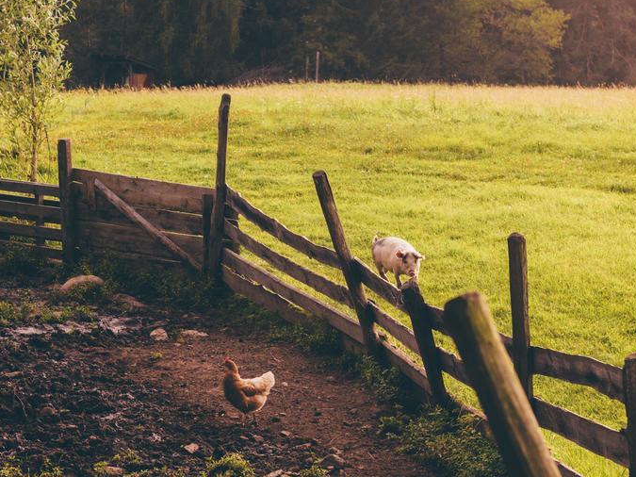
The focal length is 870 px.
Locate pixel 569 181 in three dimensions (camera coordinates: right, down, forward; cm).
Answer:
(503, -114, 1762)

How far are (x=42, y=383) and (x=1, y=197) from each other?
5.77m

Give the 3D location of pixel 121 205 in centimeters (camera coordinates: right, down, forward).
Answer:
(-263, -45, 1153)

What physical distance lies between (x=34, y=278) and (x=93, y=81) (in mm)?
48075

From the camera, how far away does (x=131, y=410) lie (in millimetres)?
7378

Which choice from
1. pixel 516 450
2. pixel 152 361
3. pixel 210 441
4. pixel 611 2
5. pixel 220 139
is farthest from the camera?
pixel 611 2

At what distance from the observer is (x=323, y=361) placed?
870 centimetres

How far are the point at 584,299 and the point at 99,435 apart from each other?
6.36 m

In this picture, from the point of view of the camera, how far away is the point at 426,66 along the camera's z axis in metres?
62.8

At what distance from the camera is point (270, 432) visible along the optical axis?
7125mm

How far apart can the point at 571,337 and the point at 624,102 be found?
18623 millimetres

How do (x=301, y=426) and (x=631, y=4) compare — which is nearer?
(x=301, y=426)

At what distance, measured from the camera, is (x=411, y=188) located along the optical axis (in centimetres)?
1701

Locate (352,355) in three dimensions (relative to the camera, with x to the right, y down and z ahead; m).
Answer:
(0.34, 1.16, 8.56)

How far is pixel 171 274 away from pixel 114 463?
498 cm

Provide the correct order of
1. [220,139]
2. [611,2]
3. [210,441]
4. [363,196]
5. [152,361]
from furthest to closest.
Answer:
[611,2]
[363,196]
[220,139]
[152,361]
[210,441]

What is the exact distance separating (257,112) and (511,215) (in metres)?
13.0

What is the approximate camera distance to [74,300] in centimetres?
1056

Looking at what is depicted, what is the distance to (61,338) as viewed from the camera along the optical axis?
9158 millimetres

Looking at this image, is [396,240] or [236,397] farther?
[396,240]

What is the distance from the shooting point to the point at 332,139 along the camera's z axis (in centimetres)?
2240

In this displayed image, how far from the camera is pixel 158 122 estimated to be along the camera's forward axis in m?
26.3

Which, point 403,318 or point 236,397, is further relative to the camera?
point 403,318
